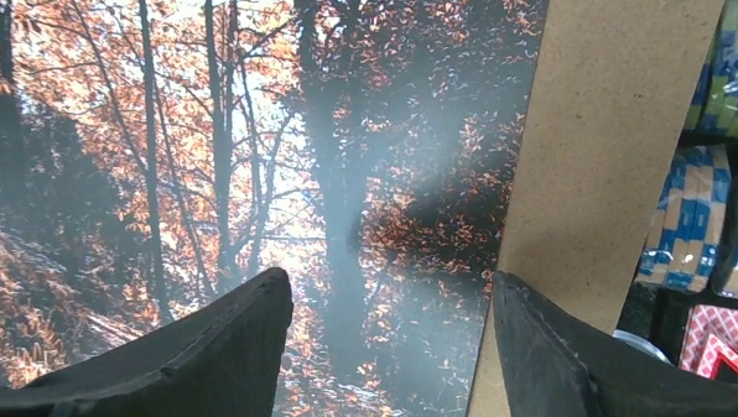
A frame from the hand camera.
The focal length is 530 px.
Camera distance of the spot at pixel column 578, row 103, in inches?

approximately 4.9in

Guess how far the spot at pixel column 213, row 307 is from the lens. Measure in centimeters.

approximately 11.6cm

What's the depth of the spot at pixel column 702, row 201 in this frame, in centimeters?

approximately 12.4cm

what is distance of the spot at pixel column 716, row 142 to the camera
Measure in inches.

approximately 5.3in

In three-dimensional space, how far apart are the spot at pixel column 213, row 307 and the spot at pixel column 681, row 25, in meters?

approximately 0.118m

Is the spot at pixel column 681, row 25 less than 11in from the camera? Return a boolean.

true

